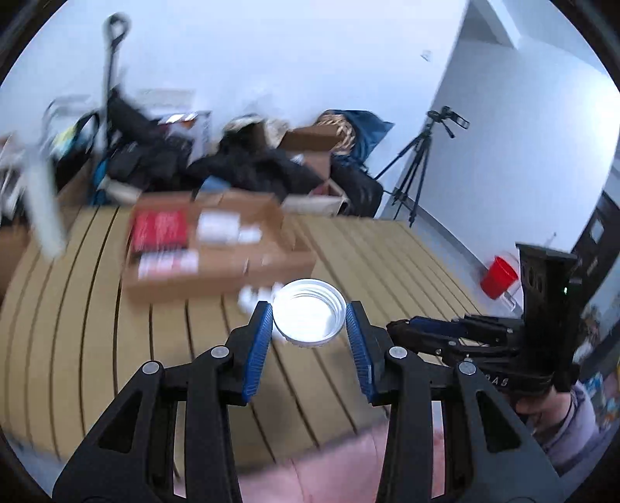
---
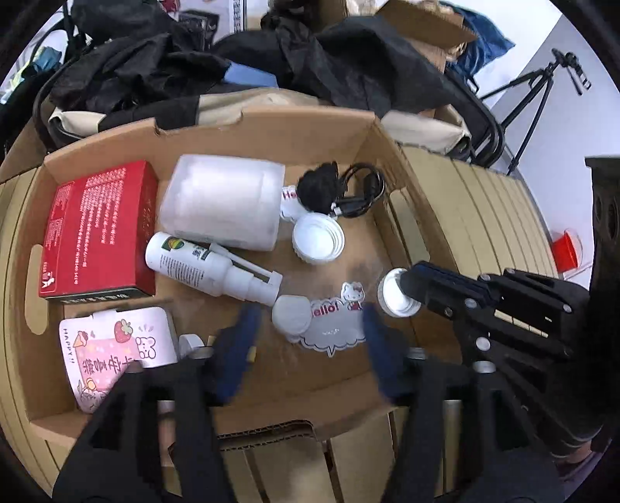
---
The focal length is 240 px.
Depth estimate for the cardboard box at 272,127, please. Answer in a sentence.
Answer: The camera is separated from the cardboard box at 272,127 by 173 mm.
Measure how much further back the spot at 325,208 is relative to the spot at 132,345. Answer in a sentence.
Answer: The offset in depth of the spot at 325,208 relative to the spot at 132,345 is 80 mm.
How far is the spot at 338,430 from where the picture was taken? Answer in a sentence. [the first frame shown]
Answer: The spot at 338,430 has a depth from the camera of 239 mm.
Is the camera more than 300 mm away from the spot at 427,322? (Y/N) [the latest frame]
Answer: N.
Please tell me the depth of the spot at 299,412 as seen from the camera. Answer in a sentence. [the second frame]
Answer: In camera coordinates, the spot at 299,412 has a depth of 107 mm.
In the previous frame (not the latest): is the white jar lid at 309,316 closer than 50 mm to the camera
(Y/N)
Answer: N.
